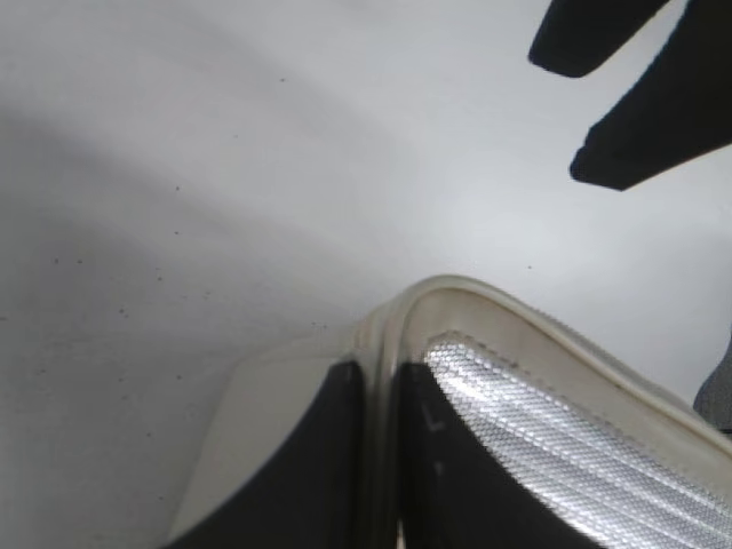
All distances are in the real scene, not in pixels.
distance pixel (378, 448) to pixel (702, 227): 35 cm
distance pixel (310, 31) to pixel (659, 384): 27 cm
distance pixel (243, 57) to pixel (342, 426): 22 cm
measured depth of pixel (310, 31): 28 cm
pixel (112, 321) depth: 22 cm
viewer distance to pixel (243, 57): 27 cm
